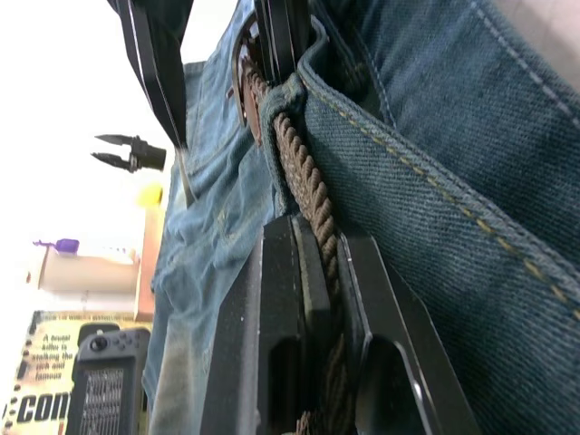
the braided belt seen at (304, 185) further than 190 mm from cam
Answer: Nope.
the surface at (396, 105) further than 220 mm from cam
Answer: Nope.
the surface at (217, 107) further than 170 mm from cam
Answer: Yep.
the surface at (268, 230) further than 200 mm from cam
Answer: Nope.
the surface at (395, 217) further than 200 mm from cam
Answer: Nope.
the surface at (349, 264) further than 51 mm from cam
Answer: Yep.
